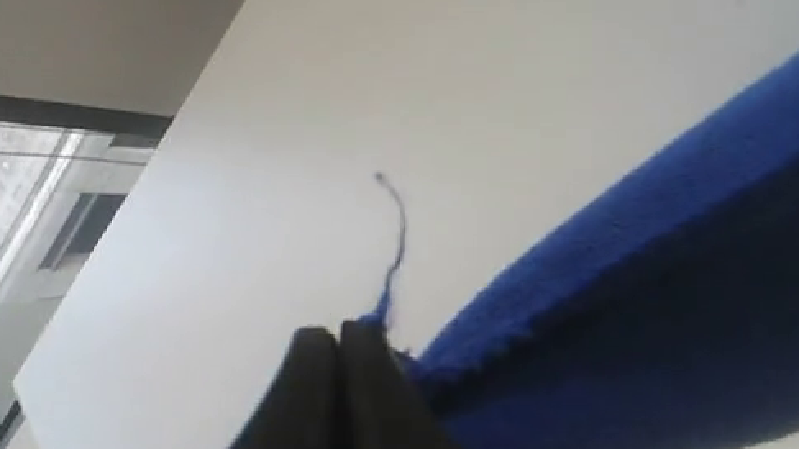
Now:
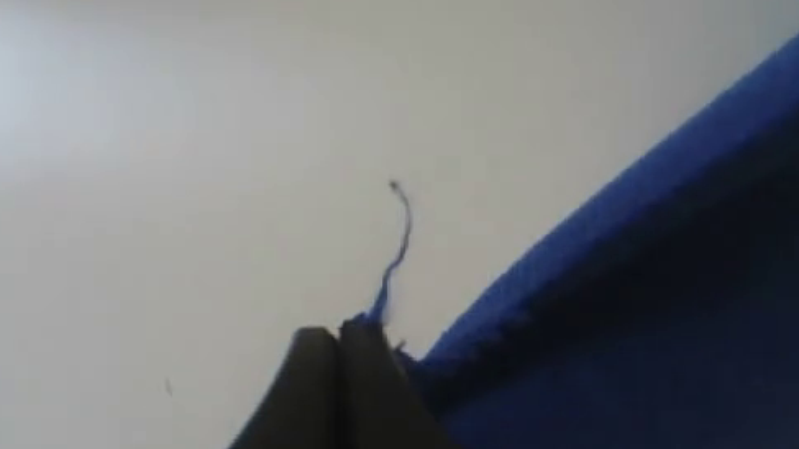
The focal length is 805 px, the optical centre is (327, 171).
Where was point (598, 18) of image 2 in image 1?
[587, 82]
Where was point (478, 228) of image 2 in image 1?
[533, 210]
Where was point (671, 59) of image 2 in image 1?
[629, 99]
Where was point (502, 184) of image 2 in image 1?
[544, 182]
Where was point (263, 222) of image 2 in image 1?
[396, 231]
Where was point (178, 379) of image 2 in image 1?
hidden
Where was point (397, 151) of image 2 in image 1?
[479, 173]
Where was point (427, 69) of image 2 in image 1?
[493, 123]
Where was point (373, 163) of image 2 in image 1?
[465, 183]
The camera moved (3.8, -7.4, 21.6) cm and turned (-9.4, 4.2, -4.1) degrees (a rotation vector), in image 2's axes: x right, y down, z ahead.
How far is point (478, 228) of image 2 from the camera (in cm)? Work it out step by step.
Same point in image 1: (533, 210)
Lens distortion: small
With the camera's turn undone = (533, 210) rotated by (9.4, -4.2, 4.1) degrees = (473, 90)
Shift in y = 90 - 228 = -138 px
Pixels from centre = 90 - 171 = -81 px
Depth = (focal length · move down - pixels from centre · move ahead) / shift = (805 · (-7.4) - (-81) · 21.6) / (-138) = (-5957 - (-1749.6)) / (-138) = -4207.4 / (-138) = 30.5 cm
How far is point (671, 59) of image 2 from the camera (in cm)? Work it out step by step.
Same point in image 1: (629, 99)
Lens distortion: small
With the camera's turn undone = (629, 99) rotated by (9.4, -4.2, 4.1) degrees = (579, -14)
Shift in x = 579 - 671 = -92 px
Pixels from centre = 579 - 327 = 252 px
Depth = (focal length · move right - pixels from centre · move ahead) / shift = (805 · 3.8 - 252 · 21.6) / (-92) = (3059 - 5443.2) / (-92) = -2384.2 / (-92) = 25.9 cm
